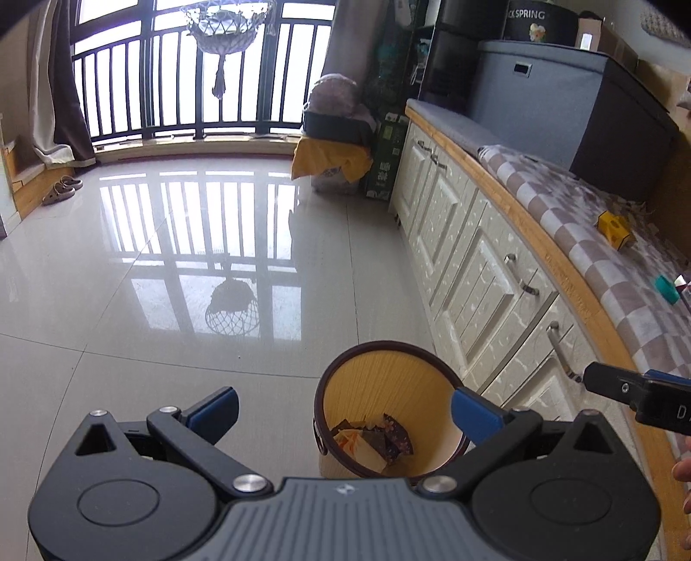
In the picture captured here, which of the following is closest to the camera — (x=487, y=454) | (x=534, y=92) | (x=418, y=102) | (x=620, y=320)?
(x=487, y=454)

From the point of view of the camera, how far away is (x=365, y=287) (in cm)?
104.8

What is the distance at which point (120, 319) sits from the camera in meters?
0.799

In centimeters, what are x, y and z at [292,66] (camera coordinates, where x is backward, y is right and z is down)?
(-147.1, -31.6, -147.0)

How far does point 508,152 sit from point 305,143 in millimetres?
1006

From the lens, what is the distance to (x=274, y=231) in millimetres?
1213

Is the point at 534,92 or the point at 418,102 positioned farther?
the point at 418,102

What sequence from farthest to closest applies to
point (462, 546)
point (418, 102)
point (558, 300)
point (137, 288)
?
1. point (418, 102)
2. point (137, 288)
3. point (558, 300)
4. point (462, 546)

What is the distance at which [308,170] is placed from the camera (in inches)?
52.66

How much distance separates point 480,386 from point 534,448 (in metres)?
0.572

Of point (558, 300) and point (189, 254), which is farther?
point (189, 254)

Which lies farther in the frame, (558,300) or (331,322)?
(331,322)

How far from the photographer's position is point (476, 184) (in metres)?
0.650

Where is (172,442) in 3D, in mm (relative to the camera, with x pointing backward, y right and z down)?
(-73, -47, 34)

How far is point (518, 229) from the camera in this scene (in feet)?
1.629

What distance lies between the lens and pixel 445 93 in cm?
106.0

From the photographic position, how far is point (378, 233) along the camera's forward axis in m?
1.301

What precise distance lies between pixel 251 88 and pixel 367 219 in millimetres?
1193

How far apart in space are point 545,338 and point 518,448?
0.435 metres

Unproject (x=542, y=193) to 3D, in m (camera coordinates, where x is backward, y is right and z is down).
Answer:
(-0.411, 0.309, -0.191)

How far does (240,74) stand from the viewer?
57.76 inches

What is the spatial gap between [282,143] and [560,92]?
1.627m

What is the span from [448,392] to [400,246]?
847 millimetres
